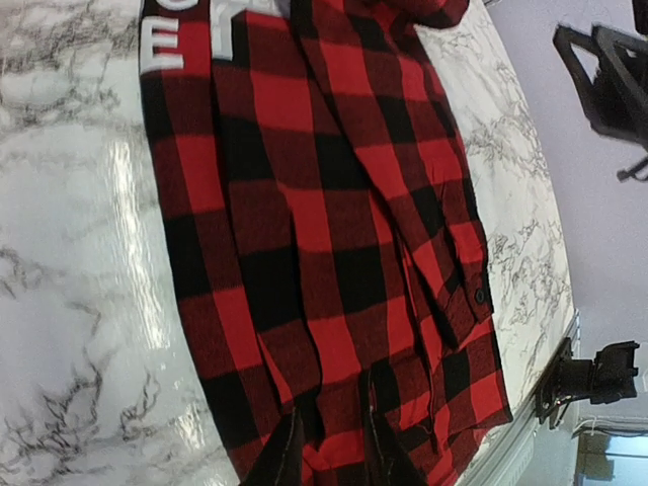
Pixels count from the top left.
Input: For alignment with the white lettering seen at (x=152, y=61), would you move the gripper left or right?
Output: left
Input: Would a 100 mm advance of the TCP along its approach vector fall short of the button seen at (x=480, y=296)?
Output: yes
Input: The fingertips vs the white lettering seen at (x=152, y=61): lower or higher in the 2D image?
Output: lower
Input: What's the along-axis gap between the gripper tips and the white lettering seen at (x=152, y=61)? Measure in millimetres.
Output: 111 mm
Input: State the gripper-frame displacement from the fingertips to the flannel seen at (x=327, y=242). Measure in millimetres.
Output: 3 mm left, 9 mm up, 117 mm forward
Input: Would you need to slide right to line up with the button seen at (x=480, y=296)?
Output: yes
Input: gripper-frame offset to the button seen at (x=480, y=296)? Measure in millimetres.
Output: 124 mm right, 59 mm down, 164 mm forward
